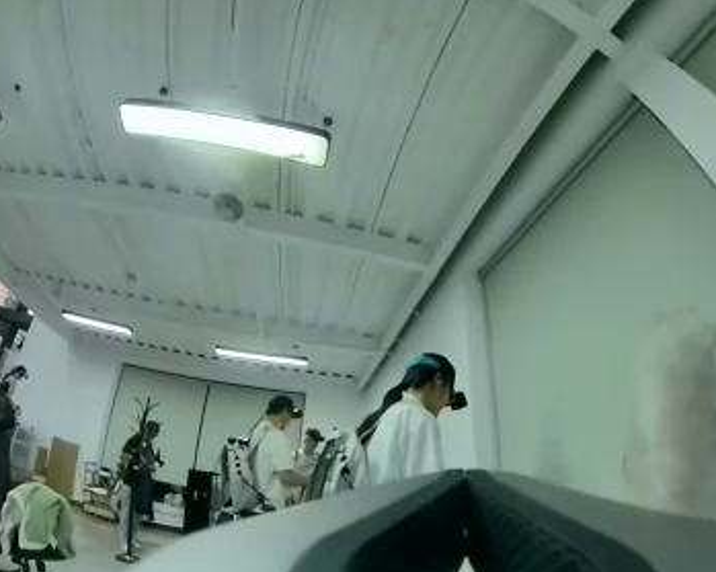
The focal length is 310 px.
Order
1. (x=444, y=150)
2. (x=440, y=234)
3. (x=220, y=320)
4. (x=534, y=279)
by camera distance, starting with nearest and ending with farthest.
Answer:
(x=534, y=279) → (x=444, y=150) → (x=440, y=234) → (x=220, y=320)

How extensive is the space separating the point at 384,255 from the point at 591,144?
5.336 feet

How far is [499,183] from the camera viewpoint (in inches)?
75.78

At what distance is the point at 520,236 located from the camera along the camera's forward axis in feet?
6.030

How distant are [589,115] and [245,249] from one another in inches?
109.29

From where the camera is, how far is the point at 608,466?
2.503 feet

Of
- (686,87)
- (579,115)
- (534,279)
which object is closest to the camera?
(686,87)

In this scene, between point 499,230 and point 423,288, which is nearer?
point 499,230

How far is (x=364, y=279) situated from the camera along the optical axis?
10.102ft

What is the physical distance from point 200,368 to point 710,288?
594.9cm

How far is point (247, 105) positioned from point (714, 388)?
2.220m

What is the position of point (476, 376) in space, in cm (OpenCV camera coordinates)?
(71.2, 56.3, 175.5)

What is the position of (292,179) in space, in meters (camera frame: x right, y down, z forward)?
(-0.471, -0.730, 2.212)

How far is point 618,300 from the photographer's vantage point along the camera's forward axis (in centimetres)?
94.3

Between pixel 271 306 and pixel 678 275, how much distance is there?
144.73 inches

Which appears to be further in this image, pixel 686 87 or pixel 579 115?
pixel 579 115

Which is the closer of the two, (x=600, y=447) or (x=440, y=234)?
(x=600, y=447)

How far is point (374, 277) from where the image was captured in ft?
9.970

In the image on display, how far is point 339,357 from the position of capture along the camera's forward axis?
4.510 metres

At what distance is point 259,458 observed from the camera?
6.283 feet

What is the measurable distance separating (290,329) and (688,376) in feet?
13.321

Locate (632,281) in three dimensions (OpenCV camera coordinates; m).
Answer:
(1.054, -0.043, 0.892)

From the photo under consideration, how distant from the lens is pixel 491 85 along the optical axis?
4.731 feet
